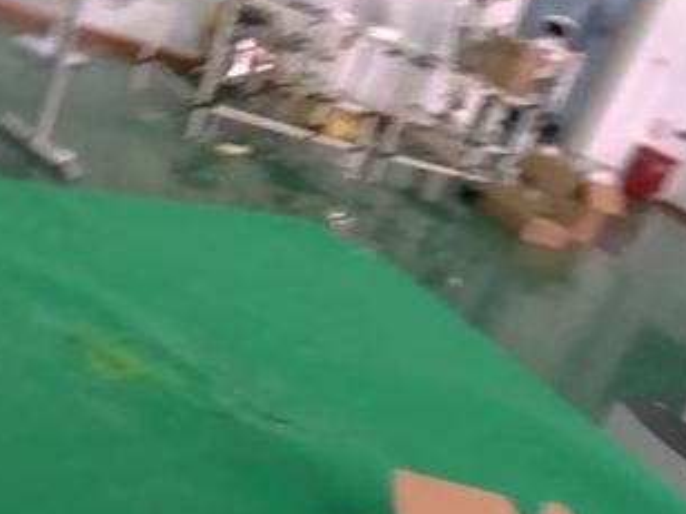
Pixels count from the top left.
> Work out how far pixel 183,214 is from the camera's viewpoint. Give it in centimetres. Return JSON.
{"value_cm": 84.4}
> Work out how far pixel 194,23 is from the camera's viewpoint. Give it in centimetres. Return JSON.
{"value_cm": 482.6}
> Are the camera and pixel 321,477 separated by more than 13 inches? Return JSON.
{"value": true}
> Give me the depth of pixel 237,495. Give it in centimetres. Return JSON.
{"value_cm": 46.0}
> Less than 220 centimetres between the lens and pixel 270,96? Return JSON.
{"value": false}
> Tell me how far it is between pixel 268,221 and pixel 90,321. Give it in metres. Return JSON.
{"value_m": 0.361}
